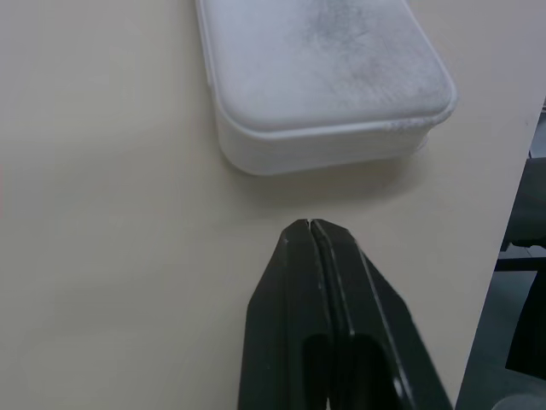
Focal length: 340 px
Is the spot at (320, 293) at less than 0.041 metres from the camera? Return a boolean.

False

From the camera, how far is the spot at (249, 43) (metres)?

0.104 metres

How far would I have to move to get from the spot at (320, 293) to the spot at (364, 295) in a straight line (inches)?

0.3 inches

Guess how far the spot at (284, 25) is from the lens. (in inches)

4.3 inches

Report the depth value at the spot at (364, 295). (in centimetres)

6.2 centimetres

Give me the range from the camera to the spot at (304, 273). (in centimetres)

6.6 centimetres

